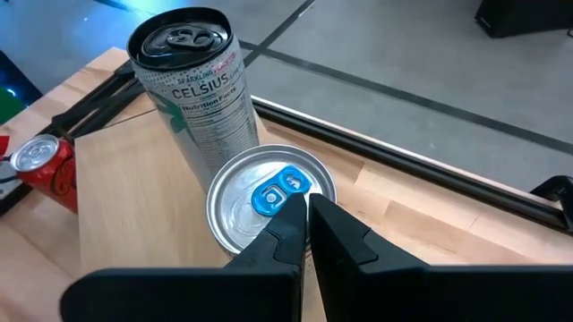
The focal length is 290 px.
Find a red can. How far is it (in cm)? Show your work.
Position in the image: (42, 161)
Endpoints: (40, 191), (69, 143)
Apparent span = sqrt((69 - 40)^2 + (191 - 143)^2) = 56 px
True span: about 6.5 cm
Distance = focal length * true span / apparent span = 290 * 6.5 / 56 = 33.7 cm
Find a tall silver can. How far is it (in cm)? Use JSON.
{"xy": [183, 50], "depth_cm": 14.1}
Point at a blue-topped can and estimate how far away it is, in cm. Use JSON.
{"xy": [273, 171], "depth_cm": 12.6}
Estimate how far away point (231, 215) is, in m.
0.12
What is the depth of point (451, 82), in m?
1.69
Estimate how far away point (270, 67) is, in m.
1.90
